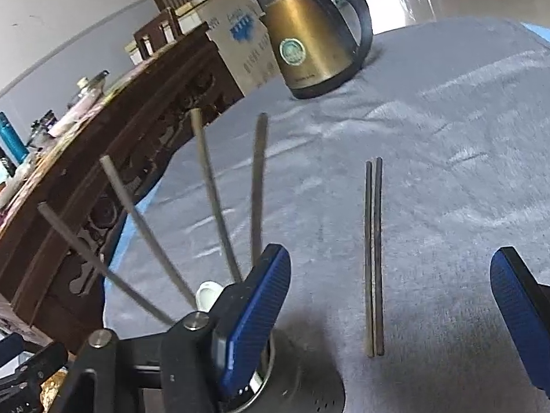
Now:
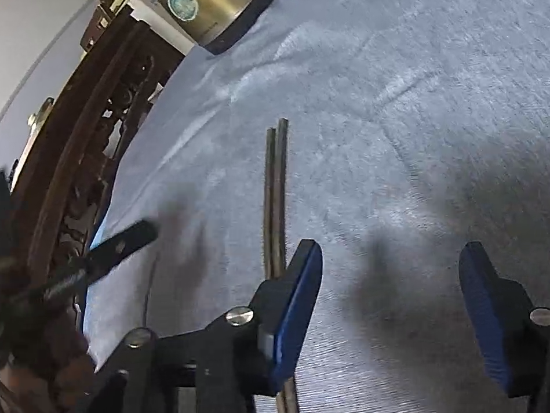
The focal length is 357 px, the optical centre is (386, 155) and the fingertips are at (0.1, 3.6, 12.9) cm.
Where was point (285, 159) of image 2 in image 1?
[381, 180]
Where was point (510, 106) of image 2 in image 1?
[524, 176]
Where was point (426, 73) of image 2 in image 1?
[480, 152]
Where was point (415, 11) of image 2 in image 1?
[476, 116]
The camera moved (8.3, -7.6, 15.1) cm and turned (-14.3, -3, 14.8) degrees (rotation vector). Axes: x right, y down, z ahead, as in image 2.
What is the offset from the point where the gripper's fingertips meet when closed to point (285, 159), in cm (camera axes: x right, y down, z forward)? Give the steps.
In image 1: (381, 180)
Lens distortion: small
Without the rotation = (381, 180) rotated by (14.3, 3, -14.8) degrees = (395, 89)
Disparity in x = 395 - 285 = 110 px
Pixels from centre = 395 - 386 = 9 px
Depth = (focal length × move right - pixels from centre × move ahead) / disparity = (357 × 8.3 - 9 × 15.1) / 110 = (2963.1 - 135.9) / 110 = 2827.2 / 110 = 25.7 cm
Right of the camera ≈ -7.4 cm
Down from the camera ≈ 0.3 cm
From the fingertips = (right, down, depth) - fingertips = (-7.4, 0.3, 25.7) - (0.1, 3.6, 12.9) = (-7.5, -3.3, 12.8) cm
Between the fingers? no
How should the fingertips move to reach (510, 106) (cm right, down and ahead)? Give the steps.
In image 1: (524, 176)
Lens distortion: small
Without the rotation = (524, 176) rotated by (14.3, 3, -14.8) degrees = (539, 46)
Disparity in y = 46 - 106 = -60 px
Pixels from centre = 46 - 155 = -109 px
Depth = (focal length × move down - pixels from centre × move ahead) / disparity = (357 × (-7.6) - (-109) × 15.1) / (-60) = (-2713.2 - (-1645.9)) / (-60) = -1067.3 / (-60) = 17.8 cm
Right of the camera ≈ 6.5 cm
Down from the camera ≈ -2.5 cm
From the fingertips = (right, down, depth) - fingertips = (6.5, -2.5, 17.8) - (0.1, 3.6, 12.9) = (6.4, -6.1, 4.9) cm
Between the fingers? no
